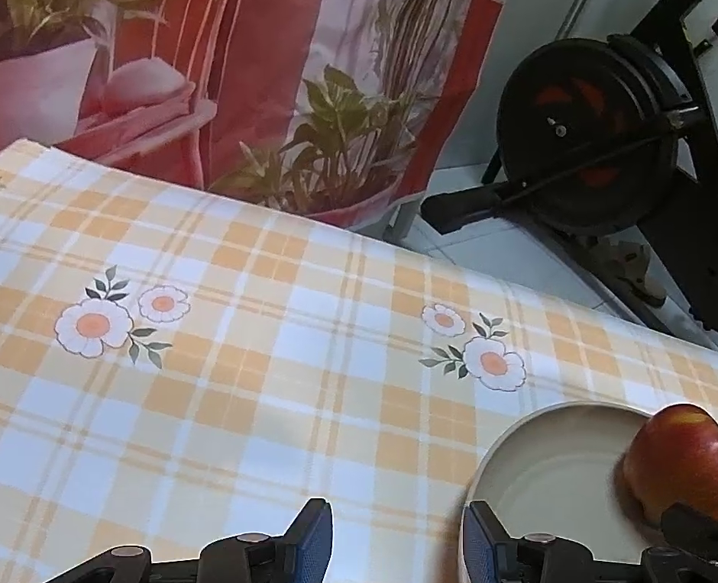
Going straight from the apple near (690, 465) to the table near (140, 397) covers 9.9in.
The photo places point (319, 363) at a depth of 11.0in.
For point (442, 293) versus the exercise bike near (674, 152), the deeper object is the exercise bike near (674, 152).
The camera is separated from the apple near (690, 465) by 8.7in.
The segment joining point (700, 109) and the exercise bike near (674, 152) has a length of 4.6in.
